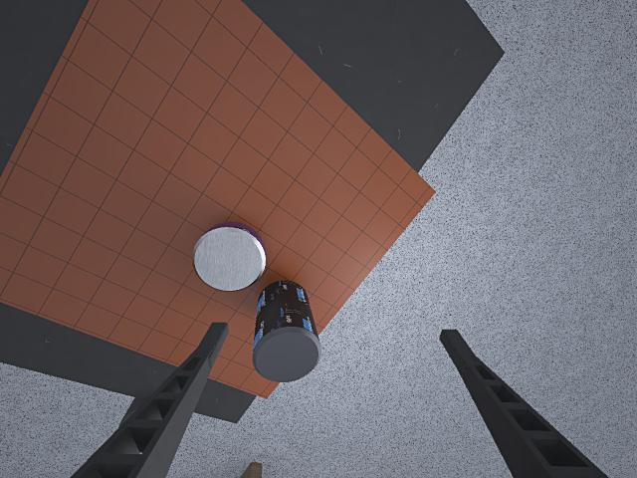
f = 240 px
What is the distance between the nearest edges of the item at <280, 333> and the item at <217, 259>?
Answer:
1.0 inches
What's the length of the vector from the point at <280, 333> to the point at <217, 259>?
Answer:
4.5 inches
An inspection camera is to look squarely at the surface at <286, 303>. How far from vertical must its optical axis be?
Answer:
90 degrees
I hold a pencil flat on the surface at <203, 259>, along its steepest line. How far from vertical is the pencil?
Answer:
90 degrees
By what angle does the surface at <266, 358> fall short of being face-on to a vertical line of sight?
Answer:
0 degrees
